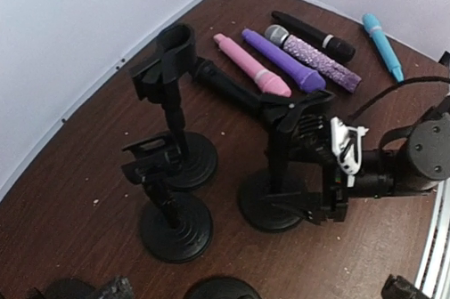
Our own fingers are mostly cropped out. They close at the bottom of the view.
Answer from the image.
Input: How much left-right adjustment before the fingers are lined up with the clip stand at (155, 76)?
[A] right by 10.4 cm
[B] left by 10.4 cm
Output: [B] left by 10.4 cm
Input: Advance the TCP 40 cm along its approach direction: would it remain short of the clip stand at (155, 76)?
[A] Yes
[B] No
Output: [B] No
